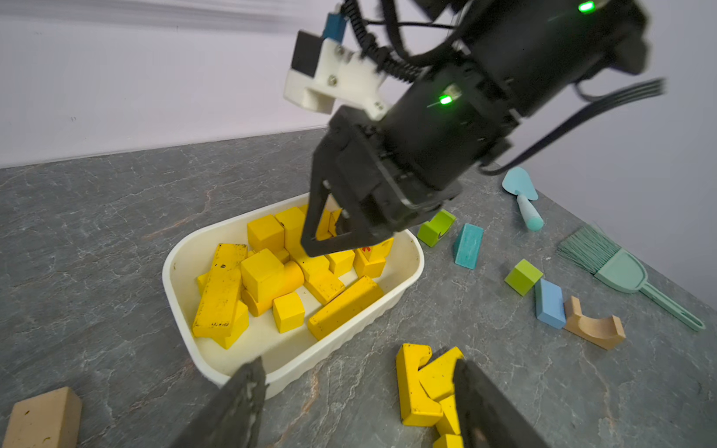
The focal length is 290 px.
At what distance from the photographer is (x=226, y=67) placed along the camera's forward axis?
1.655 ft

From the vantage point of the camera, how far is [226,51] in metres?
0.492

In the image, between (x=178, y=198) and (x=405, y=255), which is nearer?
(x=405, y=255)

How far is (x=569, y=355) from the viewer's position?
0.361 metres

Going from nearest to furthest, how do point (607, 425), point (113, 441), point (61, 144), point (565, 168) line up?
1. point (113, 441)
2. point (607, 425)
3. point (61, 144)
4. point (565, 168)

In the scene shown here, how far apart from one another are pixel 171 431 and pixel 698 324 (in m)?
0.669

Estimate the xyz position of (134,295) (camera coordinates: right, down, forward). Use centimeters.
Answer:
(-23.2, 6.9, 30.2)

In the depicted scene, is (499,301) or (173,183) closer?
(499,301)

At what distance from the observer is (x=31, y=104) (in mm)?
386

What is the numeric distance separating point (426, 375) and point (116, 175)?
0.480 metres

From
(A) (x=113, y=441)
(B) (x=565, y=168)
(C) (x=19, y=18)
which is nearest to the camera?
(A) (x=113, y=441)

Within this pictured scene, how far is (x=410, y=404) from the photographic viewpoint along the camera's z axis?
0.860ft

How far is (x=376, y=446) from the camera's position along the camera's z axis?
10.13 inches

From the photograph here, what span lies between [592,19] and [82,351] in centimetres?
40.5

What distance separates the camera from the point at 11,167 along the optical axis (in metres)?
0.386

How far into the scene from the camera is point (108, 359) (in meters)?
0.258

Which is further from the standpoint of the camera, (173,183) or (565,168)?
(565,168)

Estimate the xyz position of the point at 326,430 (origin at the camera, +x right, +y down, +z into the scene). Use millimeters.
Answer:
(-27, 164, 258)

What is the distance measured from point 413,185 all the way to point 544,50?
7.5 cm

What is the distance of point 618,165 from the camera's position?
54.7 centimetres

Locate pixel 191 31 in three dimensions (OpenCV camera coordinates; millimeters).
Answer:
(-264, -286, 449)

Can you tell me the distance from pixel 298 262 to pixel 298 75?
194mm

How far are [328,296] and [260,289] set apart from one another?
0.079 metres
